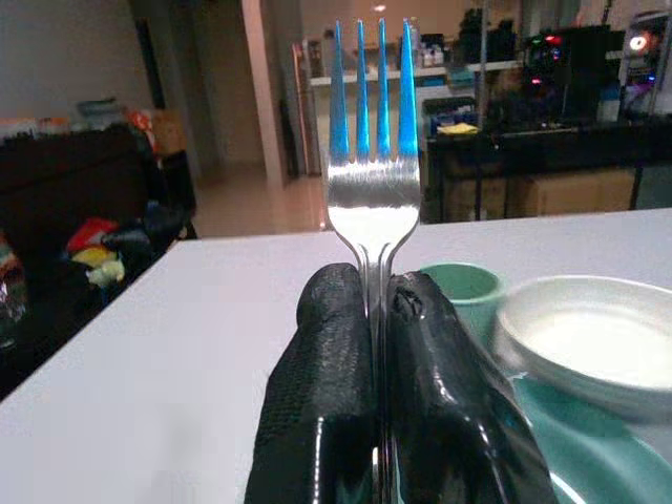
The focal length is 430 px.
Question: What is the distance between the camera and the point at column 498, row 350?
Answer: 13.3 inches.

Question: From this vantage point, how far off is the fork near column 374, row 191?
Answer: 4.4 inches, roughly.

Question: How do the point at column 531, row 376 and the point at column 56, row 376 compare, which is closer to the camera?
Answer: The point at column 531, row 376 is closer to the camera.

Question: Roughly how much farther back than the point at column 406, row 159 is the point at column 143, row 481?
Answer: Around 7.3 inches deeper.

